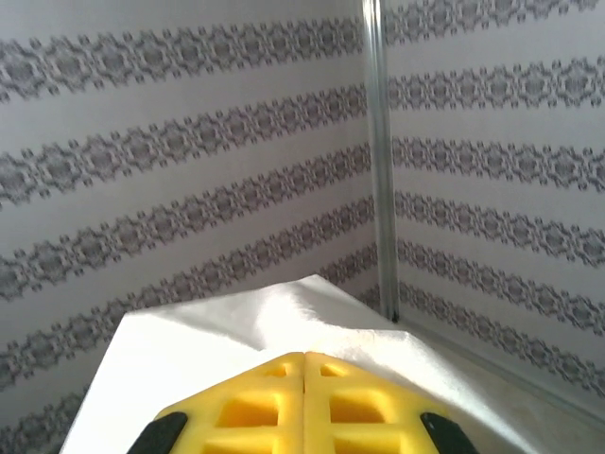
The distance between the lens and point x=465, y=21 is 67.1 centimetres.
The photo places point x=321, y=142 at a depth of 81.1 centimetres.
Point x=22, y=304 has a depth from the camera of 54.8 centimetres.
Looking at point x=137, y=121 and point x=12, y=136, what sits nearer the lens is point x=12, y=136.
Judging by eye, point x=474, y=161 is 74.8 centimetres from the camera.
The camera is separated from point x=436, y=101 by 76.7 centimetres.
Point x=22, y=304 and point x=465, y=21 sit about 87.6 centimetres from each other.
